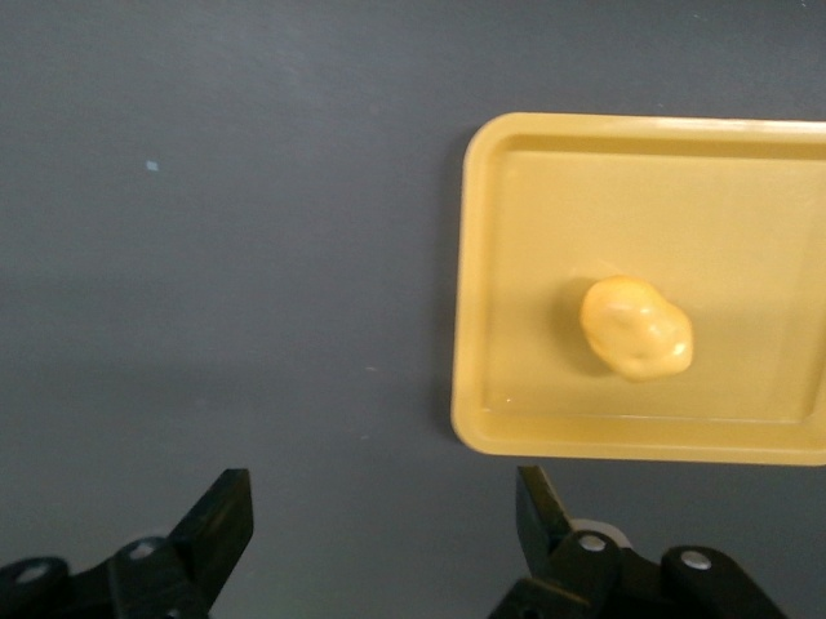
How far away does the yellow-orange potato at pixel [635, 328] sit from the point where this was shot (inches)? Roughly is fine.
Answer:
14 in
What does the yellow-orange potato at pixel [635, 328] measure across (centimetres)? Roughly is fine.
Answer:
6 cm
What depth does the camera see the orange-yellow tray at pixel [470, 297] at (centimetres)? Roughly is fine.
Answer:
38 cm
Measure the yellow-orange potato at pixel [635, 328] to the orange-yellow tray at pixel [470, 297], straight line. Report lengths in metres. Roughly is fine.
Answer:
0.12 m
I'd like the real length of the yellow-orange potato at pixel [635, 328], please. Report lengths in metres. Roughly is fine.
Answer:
0.09 m
